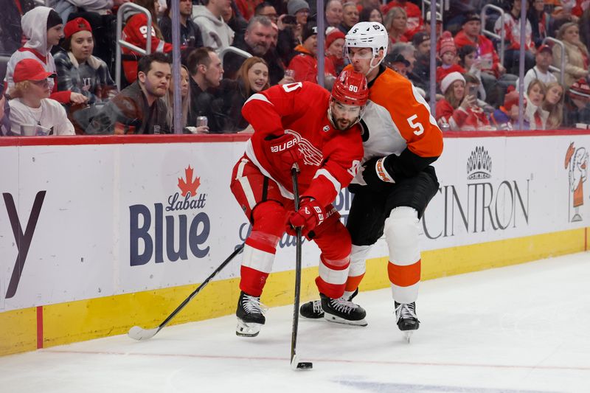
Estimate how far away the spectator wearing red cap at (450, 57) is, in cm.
1305.5
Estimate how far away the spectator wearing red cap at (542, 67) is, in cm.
1482.0
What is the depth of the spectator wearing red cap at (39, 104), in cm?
778.9
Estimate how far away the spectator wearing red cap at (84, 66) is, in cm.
826.6
